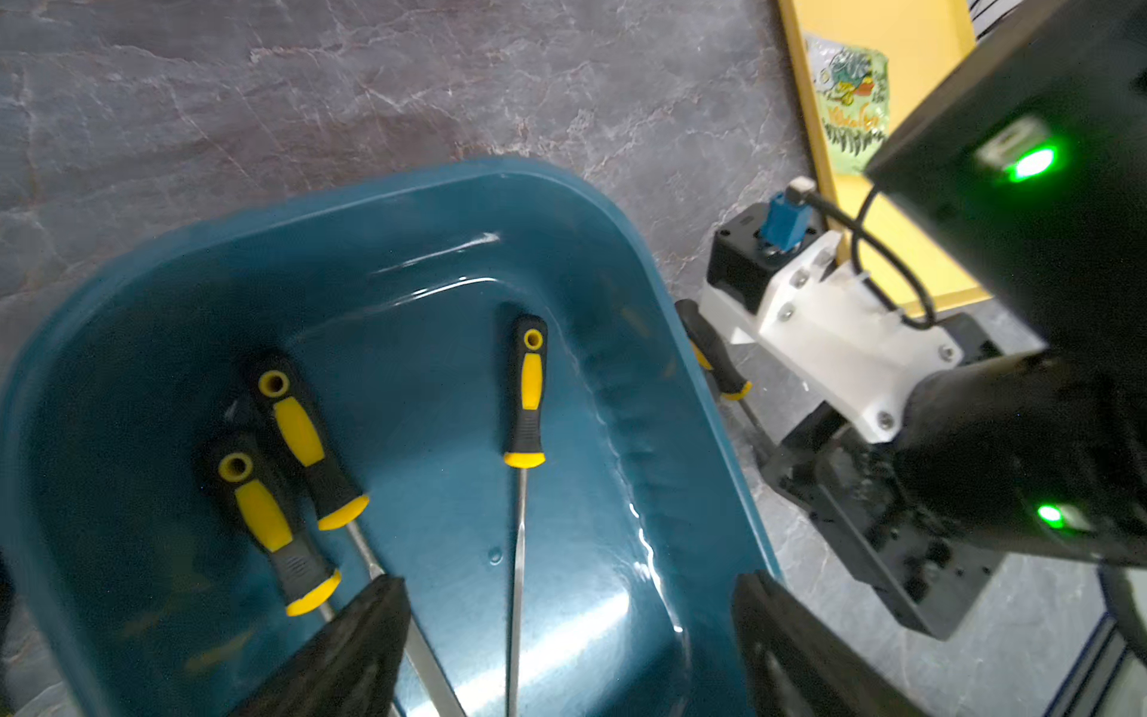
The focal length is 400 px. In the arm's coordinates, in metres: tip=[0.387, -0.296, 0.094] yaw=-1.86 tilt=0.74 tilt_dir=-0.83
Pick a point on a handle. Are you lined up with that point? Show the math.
Handle: at (531, 334)
Where the gripper would land, going straight down: (487, 519)
Gap right in the picture ≈ 0.014 m
Gap up in the picture ≈ 0.073 m
Picture right, in the arm's axes = (cos(yaw), sin(yaw)) = (cos(-1.86), sin(-1.86)) = (-0.285, -0.958)
Picture up, in the arm's axes = (-sin(yaw), cos(yaw)) = (0.958, -0.285)
Move = gap right × picture right + gap up × picture up = 0.014 × (-0.285, -0.958) + 0.073 × (0.958, -0.285) = (0.066, -0.034) m
Target = tip + move = (0.387, -0.296) + (0.066, -0.034) = (0.453, -0.330) m
Distance to move = √(0.066² + (-0.034)²) = 0.074 m
Lined up (within 0.02 m)? 0.074 ≥ 0.02, so no
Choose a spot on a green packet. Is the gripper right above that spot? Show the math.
Green packet: at (850, 70)
Where the gripper would land, going straight down: (487, 519)
Gap right in the picture ≈ 0.261 m
Gap up in the picture ≈ 0.282 m
Picture right, in the arm's axes = (cos(yaw), sin(yaw)) = (cos(-1.86), sin(-1.86)) = (-0.285, -0.958)
Picture up, in the arm's axes = (-sin(yaw), cos(yaw)) = (0.958, -0.285)
Move = gap right × picture right + gap up × picture up = 0.261 × (-0.285, -0.958) + 0.282 × (0.958, -0.285) = (0.196, -0.330) m
Target = tip + move = (0.387, -0.296) + (0.196, -0.330) = (0.583, -0.626) m
Distance to move = √(0.196² + (-0.330)²) = 0.384 m
Lined up (within 0.02 m)? 0.384 ≥ 0.02, so no
